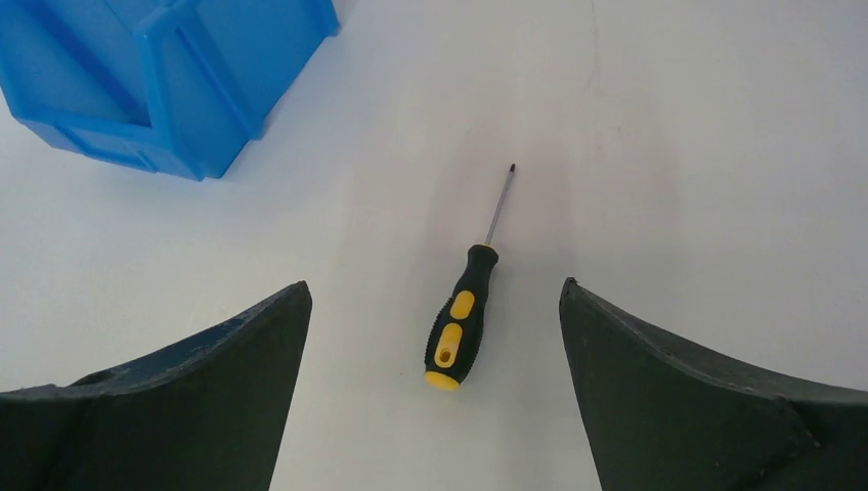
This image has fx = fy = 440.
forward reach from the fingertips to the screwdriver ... 0.02m
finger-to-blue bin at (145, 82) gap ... 0.23m
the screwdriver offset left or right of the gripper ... Right by 0.01m
